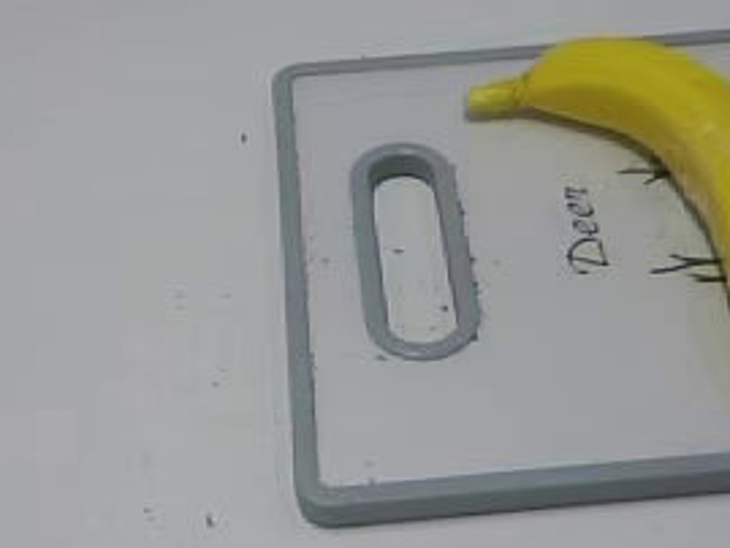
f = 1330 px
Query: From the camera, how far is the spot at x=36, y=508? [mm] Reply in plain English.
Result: Depth: 418 millimetres.
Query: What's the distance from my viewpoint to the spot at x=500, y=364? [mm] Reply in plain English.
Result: 443 millimetres.
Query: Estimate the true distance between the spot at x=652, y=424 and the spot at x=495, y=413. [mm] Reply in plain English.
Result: Best guess: 50 millimetres.
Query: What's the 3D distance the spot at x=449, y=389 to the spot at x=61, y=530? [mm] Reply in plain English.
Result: 131 millimetres or so.
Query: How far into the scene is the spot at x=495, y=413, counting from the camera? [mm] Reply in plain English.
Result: Around 428 millimetres.
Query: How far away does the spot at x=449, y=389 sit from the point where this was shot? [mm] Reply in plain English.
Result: Maybe 436 millimetres.
